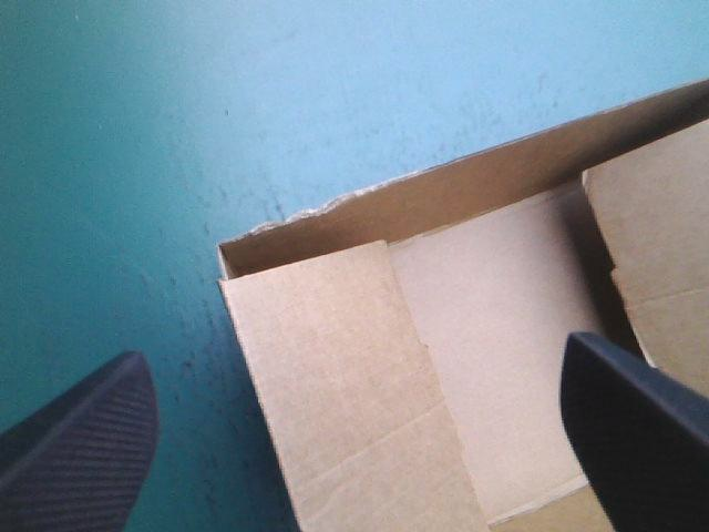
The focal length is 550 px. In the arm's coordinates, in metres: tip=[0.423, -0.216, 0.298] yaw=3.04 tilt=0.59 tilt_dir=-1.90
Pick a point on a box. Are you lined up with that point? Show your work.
Box: at (332, 365)
Spot straight below the gripper: (314, 370)
Error right in the picture ≈ 0.008 m
Error up in the picture ≈ 0.002 m
Picture right, in the arm's axes = (cos(yaw), sin(yaw)) = (cos(3.04), sin(3.04)) = (-0.995, 0.101)
Picture up, in the arm's axes = (-sin(yaw), cos(yaw)) = (-0.101, -0.995)
Move = error right × picture right + error up × picture up = 0.008 × (-0.995, 0.101) + 0.002 × (-0.101, -0.995) = (-0.008, -0.001) m
Goal = tip + move = (0.423, -0.216) + (-0.008, -0.001) = (0.415, -0.217) m
Length of the move = √((-0.008)² + (-0.001)²) = 0.008 m
Lined up (within 0.02 m)? 0.008 < 0.02, so yes
